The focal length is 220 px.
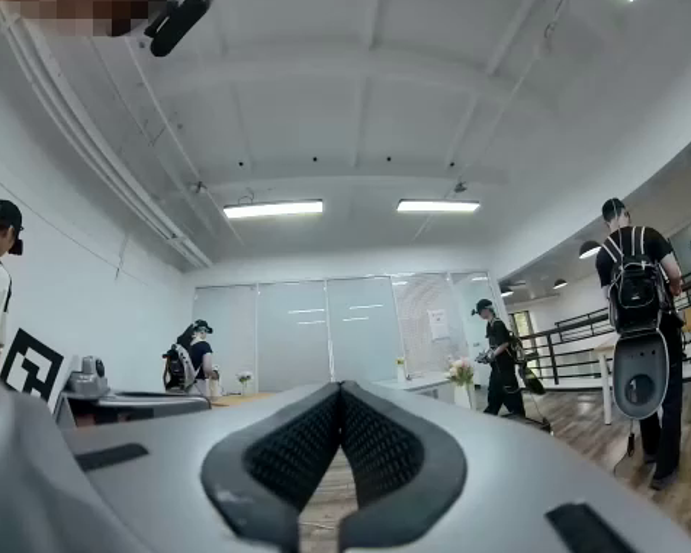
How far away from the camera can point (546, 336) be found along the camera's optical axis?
121.02 inches

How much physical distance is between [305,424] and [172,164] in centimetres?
354.1

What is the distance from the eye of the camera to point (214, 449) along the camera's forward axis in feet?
0.147

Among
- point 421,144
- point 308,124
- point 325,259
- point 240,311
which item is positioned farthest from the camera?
point 325,259

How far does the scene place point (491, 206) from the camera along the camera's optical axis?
12.051 ft

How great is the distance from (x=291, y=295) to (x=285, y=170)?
1.915 meters

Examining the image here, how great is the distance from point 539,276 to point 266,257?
5484 millimetres

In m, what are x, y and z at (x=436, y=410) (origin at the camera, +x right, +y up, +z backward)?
(0.034, -0.051, -0.072)

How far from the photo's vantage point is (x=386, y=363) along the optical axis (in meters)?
3.144

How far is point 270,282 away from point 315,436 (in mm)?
3591

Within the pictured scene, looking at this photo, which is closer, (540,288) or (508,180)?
(508,180)

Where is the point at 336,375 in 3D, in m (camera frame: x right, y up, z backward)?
(-0.139, -1.446, -3.025)

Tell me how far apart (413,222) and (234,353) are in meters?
3.910

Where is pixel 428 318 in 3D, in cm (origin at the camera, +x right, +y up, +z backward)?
(139.1, -70.0, -346.7)

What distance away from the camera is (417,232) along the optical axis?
3.717 meters

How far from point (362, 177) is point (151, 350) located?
3832mm

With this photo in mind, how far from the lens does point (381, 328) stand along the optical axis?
3344 mm

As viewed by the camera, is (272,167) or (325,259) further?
(325,259)

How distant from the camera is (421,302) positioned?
3.562 metres

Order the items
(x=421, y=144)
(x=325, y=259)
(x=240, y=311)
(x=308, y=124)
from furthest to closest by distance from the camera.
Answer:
(x=325, y=259), (x=240, y=311), (x=421, y=144), (x=308, y=124)

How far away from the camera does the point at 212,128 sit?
88.87 inches

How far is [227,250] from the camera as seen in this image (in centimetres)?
360.2

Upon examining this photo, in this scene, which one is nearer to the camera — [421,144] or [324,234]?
[421,144]
